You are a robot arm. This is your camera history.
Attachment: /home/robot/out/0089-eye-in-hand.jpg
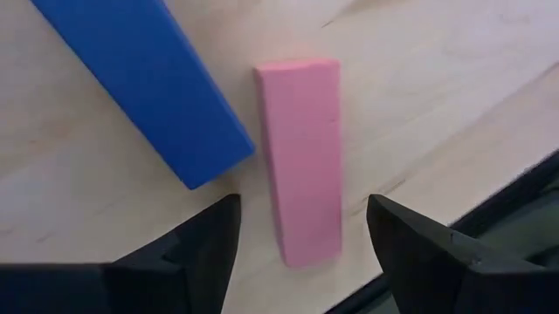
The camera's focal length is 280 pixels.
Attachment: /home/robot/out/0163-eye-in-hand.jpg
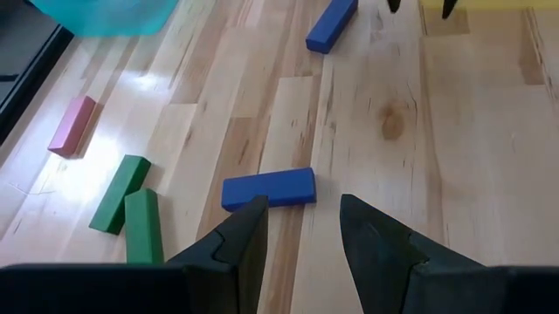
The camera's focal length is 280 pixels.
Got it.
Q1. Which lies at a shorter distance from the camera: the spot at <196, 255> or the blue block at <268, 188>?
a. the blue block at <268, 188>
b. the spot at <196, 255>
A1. b

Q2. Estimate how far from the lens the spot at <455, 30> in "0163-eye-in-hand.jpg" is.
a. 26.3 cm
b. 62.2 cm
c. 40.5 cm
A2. a

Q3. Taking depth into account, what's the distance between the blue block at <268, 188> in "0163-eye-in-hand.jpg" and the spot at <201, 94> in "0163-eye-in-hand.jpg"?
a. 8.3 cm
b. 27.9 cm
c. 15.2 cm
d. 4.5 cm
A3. c

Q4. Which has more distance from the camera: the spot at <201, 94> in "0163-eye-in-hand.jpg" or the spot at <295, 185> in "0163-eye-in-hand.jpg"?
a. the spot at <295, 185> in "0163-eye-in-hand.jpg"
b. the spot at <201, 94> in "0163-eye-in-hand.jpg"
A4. b

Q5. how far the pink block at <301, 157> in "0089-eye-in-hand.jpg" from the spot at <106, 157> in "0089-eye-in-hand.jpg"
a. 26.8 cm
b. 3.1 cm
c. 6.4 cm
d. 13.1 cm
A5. c

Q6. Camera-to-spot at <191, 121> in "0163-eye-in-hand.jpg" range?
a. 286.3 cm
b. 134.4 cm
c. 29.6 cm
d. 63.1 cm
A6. c

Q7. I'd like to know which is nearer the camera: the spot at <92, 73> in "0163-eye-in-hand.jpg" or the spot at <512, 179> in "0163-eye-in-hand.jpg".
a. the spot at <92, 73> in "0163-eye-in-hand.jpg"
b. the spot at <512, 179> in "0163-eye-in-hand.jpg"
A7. b

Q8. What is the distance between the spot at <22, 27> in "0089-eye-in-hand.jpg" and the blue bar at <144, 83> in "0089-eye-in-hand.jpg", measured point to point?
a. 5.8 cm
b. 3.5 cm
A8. b

